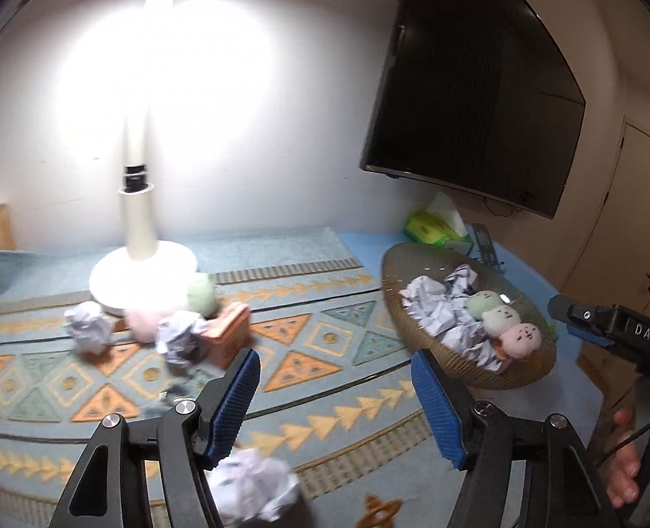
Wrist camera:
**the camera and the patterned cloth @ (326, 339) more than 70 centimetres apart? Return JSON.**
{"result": false}

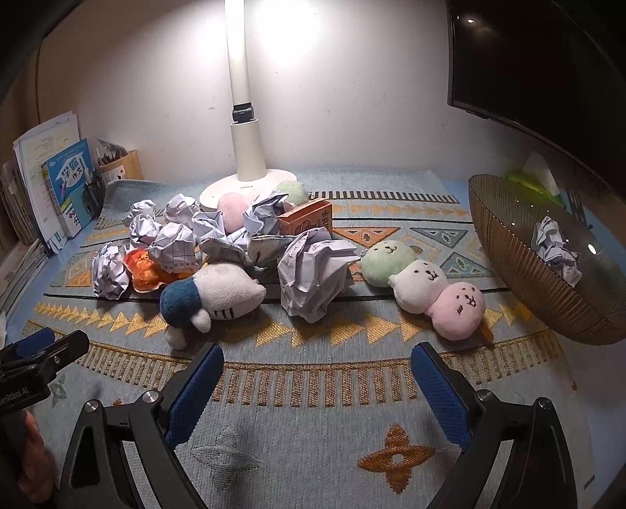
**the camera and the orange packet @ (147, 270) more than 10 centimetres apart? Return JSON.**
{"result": true}

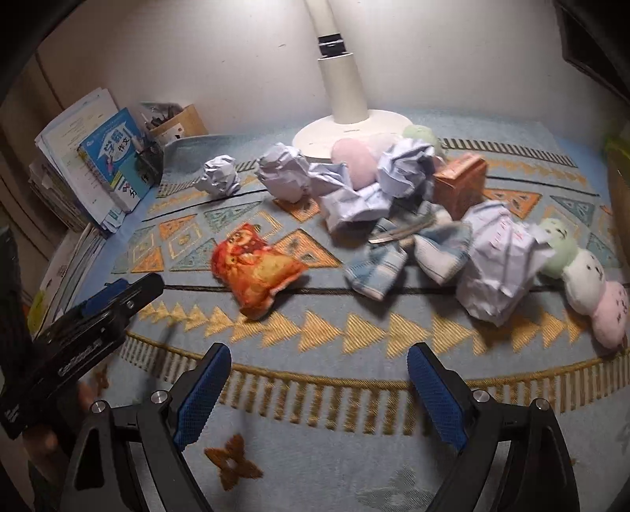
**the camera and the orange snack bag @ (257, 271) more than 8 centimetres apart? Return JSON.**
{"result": true}

